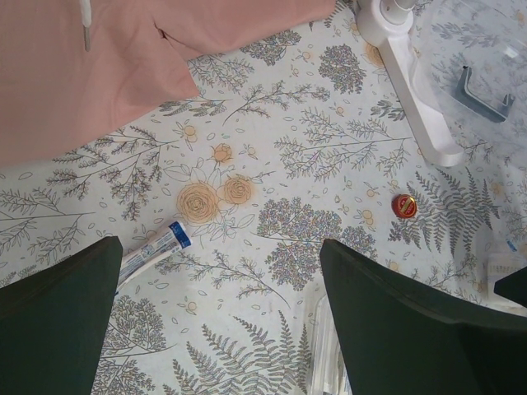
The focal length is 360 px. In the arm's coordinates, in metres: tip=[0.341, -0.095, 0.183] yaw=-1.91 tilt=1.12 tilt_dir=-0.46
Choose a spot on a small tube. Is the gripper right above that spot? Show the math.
Small tube: at (155, 251)
Spot straight below the gripper: (177, 267)
Offset right in the picture ≈ -0.020 m
Offset up in the picture ≈ 0.013 m
Picture right, in the arm's axes = (cos(yaw), sin(yaw)) = (cos(-1.91), sin(-1.91)) = (-0.333, -0.943)
Picture up, in the arm's axes = (-sin(yaw), cos(yaw)) = (0.943, -0.333)
Move = offset right × picture right + offset up × picture up = -0.020 × (-0.333, -0.943) + 0.013 × (0.943, -0.333) = (0.019, 0.015) m
Target = tip + move = (0.341, -0.095) + (0.019, 0.015) = (0.360, -0.080) m
Distance to move = √(0.019² + 0.015²) = 0.024 m
Lined up (within 0.02 m)? 0.024 ≥ 0.02, so no
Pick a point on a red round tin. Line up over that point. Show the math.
Red round tin: at (403, 206)
Spot straight below the gripper: (177, 267)
Offset right in the picture ≈ 0.234 m
Offset up in the picture ≈ 0.066 m
Picture right, in the arm's axes = (cos(yaw), sin(yaw)) = (cos(-1.91), sin(-1.91)) = (-0.333, -0.943)
Picture up, in the arm's axes = (-sin(yaw), cos(yaw)) = (0.943, -0.333)
Move = offset right × picture right + offset up × picture up = 0.234 × (-0.333, -0.943) + 0.066 × (0.943, -0.333) = (-0.016, -0.243) m
Target = tip + move = (0.341, -0.095) + (-0.016, -0.243) = (0.325, -0.338) m
Distance to move = √((-0.016)² + (-0.243)²) = 0.244 m
Lined up already (within 0.02 m)? 0.244 ≥ 0.02, so no
